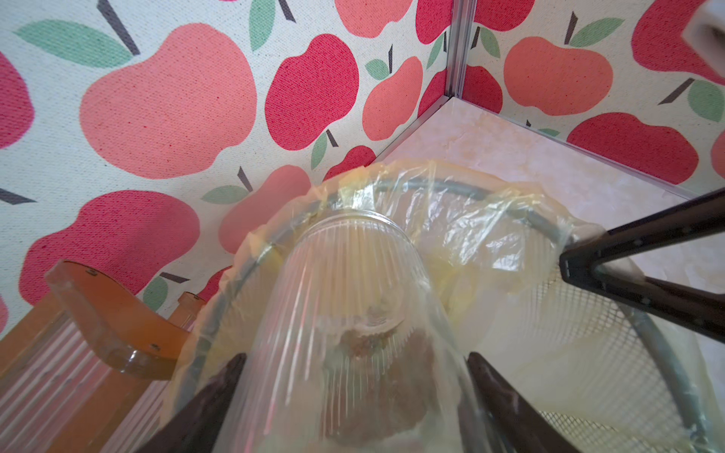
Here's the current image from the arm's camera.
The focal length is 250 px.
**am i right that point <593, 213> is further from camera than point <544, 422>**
yes

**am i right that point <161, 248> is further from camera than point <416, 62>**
no

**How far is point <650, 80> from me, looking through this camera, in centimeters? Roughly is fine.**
40 cm

